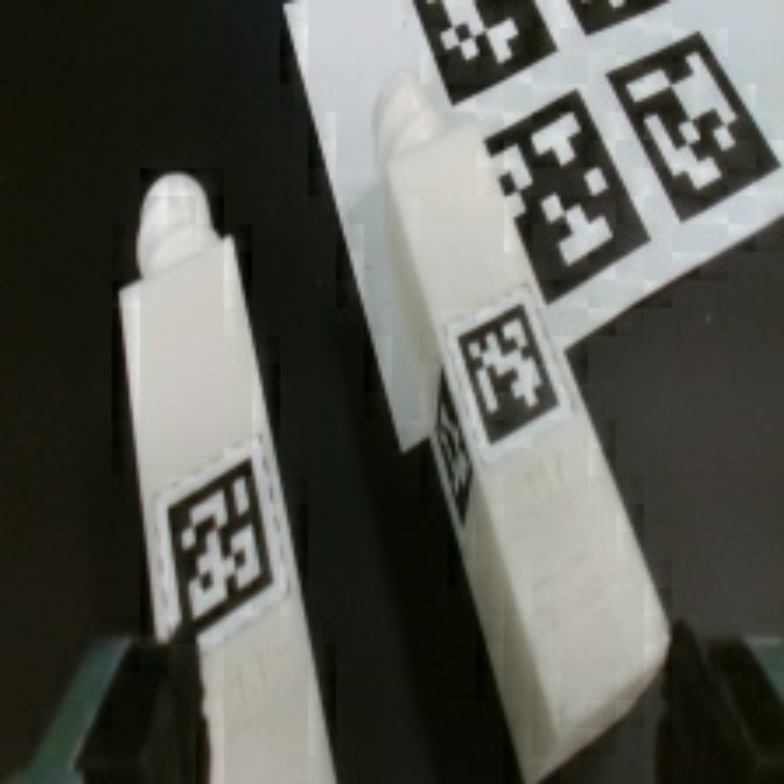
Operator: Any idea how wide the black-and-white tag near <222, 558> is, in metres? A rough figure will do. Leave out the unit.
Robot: 0.03
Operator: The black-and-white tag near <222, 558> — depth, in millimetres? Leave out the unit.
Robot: 125
